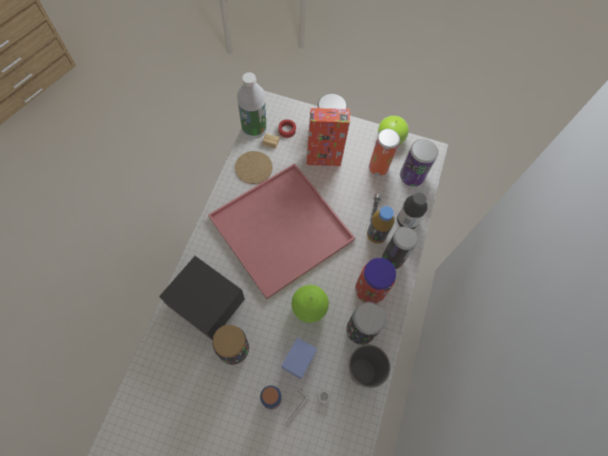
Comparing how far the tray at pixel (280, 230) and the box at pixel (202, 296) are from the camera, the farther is the tray.
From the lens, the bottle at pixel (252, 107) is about 111.8 cm away.
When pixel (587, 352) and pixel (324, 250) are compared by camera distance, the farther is pixel (324, 250).
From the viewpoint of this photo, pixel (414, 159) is 109.2 cm away.
